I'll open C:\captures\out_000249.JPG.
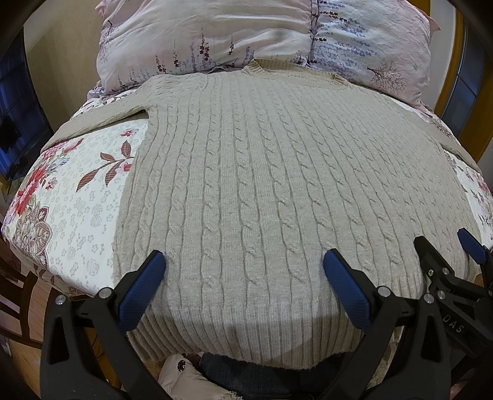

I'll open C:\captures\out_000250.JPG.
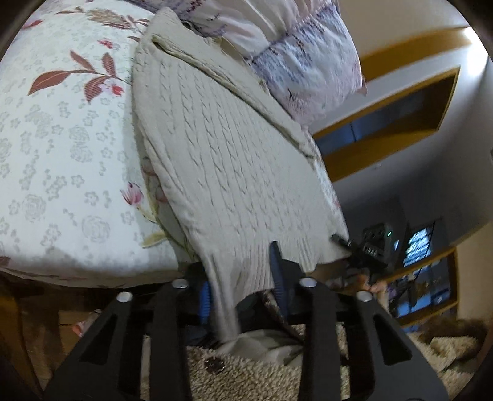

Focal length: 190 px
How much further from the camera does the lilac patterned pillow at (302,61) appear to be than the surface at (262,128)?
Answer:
14.3 cm
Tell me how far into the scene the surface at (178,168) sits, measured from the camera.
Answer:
11.3 cm
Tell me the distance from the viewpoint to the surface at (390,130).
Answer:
135.1 cm
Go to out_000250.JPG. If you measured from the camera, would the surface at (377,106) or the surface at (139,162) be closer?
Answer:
the surface at (139,162)
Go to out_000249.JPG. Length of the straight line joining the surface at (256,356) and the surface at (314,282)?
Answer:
5.6 cm
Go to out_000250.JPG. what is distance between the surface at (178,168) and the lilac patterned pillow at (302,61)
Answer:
54.2 cm
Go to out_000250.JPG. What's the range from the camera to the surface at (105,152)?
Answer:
8.5 cm
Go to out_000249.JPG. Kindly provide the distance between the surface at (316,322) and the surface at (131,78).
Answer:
51.2 cm
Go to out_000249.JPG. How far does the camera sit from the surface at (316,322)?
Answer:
8.3 cm
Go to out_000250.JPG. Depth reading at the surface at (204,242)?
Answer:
9.9 cm
